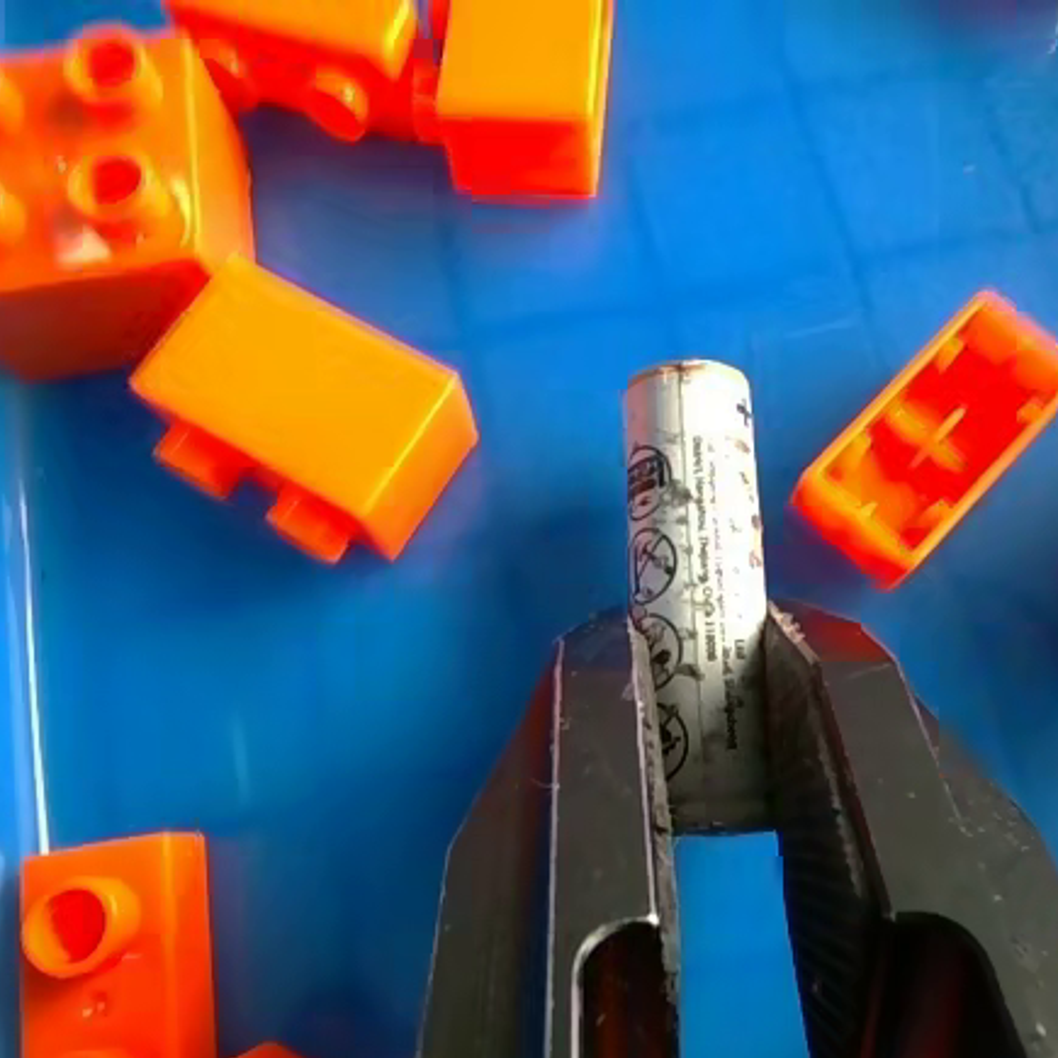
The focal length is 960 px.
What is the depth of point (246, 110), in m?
0.130
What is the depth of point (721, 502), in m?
0.096
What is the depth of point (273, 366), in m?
0.105
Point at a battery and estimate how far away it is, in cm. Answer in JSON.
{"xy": [694, 516], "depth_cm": 9.5}
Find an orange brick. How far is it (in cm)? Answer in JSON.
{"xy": [83, 171], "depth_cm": 10.5}
